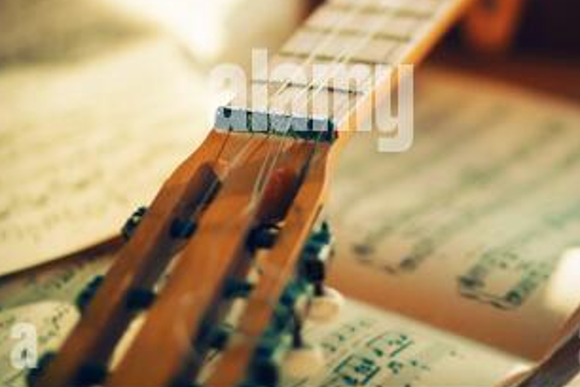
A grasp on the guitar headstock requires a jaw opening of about 8 centimetres.
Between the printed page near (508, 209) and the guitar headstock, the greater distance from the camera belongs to the printed page.
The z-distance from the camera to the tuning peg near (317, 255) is 59 centimetres.
